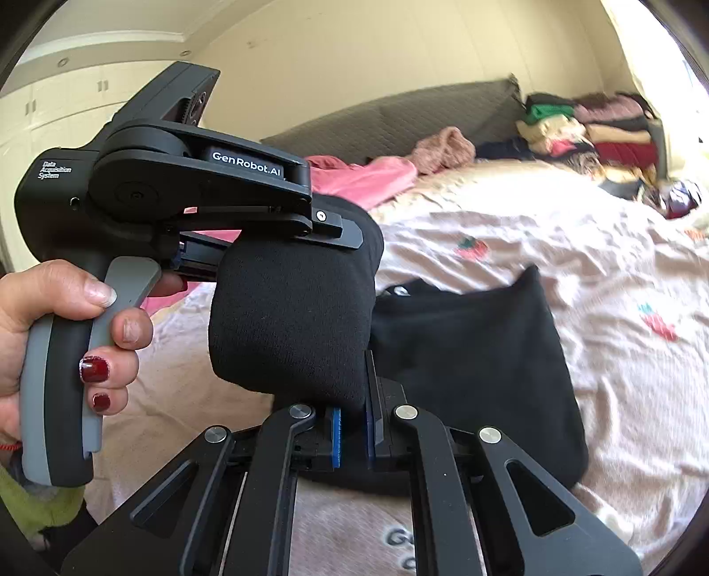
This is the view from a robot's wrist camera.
Does the camera see pixel (468, 91) from a shorter distance than pixel (501, 199)?
[A] Yes
[B] No
B
Tell me the distance from the camera to pixel (235, 106).
[A] 17.265 m
[B] 8.542 m
[C] 2.091 m
[D] 4.227 m
C
Is pixel (573, 240) less than 0.22 m out from the lens?
[A] Yes
[B] No
B
Compute the depth of pixel (401, 95) in camera coordinates.
[A] 1.084 m
[B] 1.679 m
B
Report the depth value at pixel (372, 183).
[A] 0.504 m
[B] 0.971 m
B
Give me the depth of pixel (342, 174).
[A] 1.947 m
[B] 1.037 m
B
